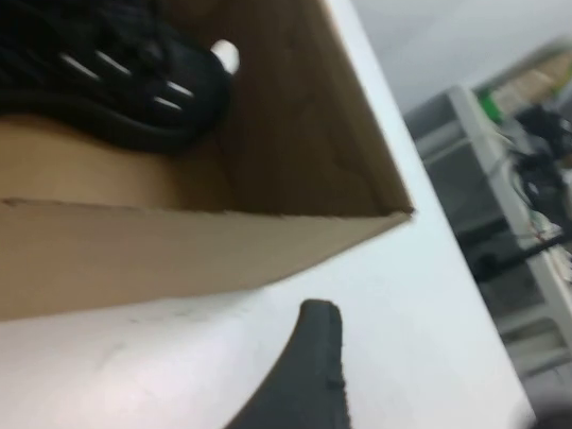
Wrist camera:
The camera depth at the surface at (150, 239) is 239 mm.
The distance between the lens and the surface at (94, 369) is 319 mm.
The surface at (499, 228) sits 1626 mm from the camera.
Between the surface at (562, 277) and the surface at (232, 405), the lens is nearest to the surface at (232, 405).
The straight-line distance between the surface at (232, 405) and the surface at (150, 239) is 176 mm.
A straight line from the surface at (562, 277) to the surface at (255, 305) would be 864 mm long.
The camera is separated from the surface at (155, 200) by 397 mm.
From the lens, the surface at (255, 305) is about 438 mm away.
